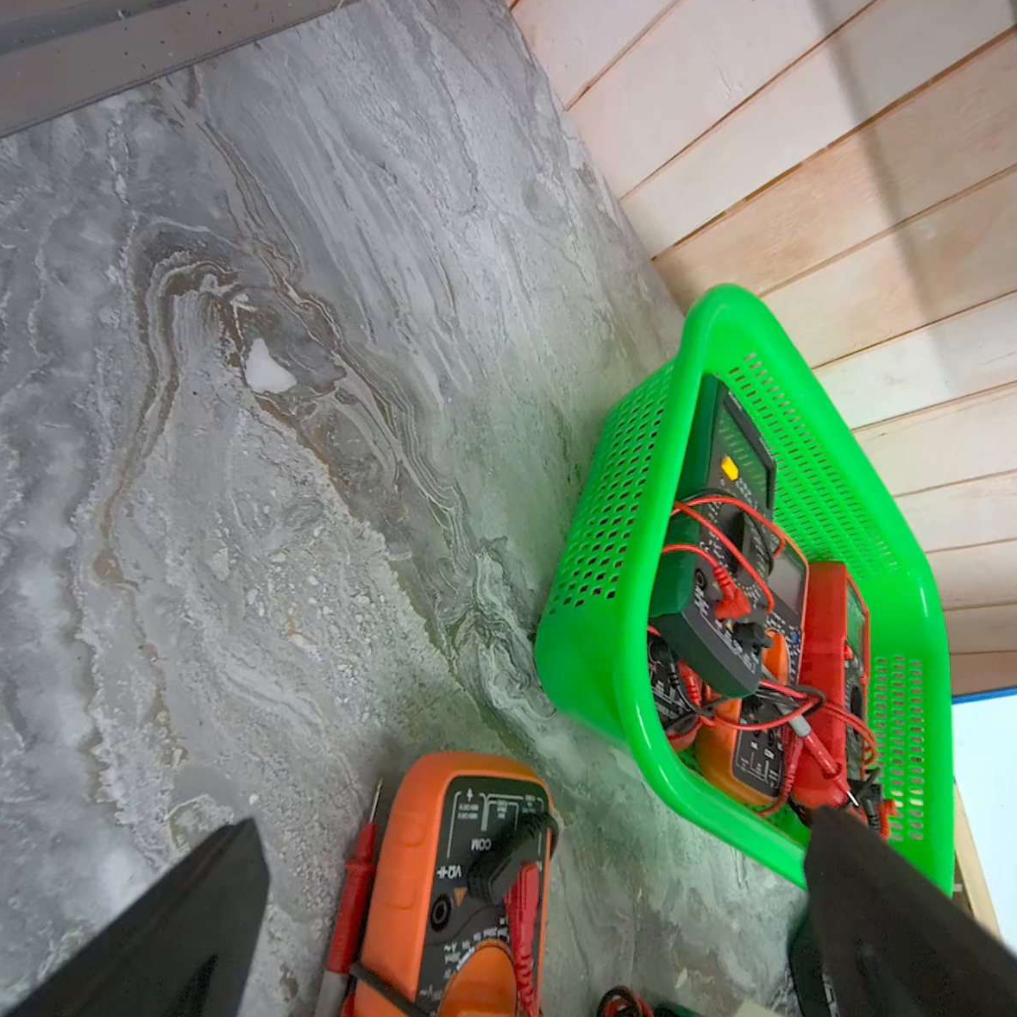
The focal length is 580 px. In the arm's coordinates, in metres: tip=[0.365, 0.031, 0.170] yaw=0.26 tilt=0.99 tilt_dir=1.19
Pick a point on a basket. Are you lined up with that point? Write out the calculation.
Basket: at (609, 518)
Where the gripper would land if lowered straight down: (240, 755)
Gap right in the picture ≈ 0.137 m
Gap up in the picture ≈ 0.093 m
Picture right, in the arm's axes = (cos(yaw), sin(yaw)) = (cos(0.26), sin(0.26)) = (0.966, 0.257)
Picture up, in the arm's axes = (-sin(yaw), cos(yaw)) = (-0.257, 0.966)
Move = gap right × picture right + gap up × picture up = 0.137 × (0.966, 0.257) + 0.093 × (-0.257, 0.966) = (0.108, 0.125) m
New position = tip + move = (0.365, 0.031) + (0.108, 0.125) = (0.473, 0.156) m
Length of the move = √(0.108² + 0.125²) = 0.165 m
Lined up (within 0.02 m)? 0.165 ≥ 0.02, so no
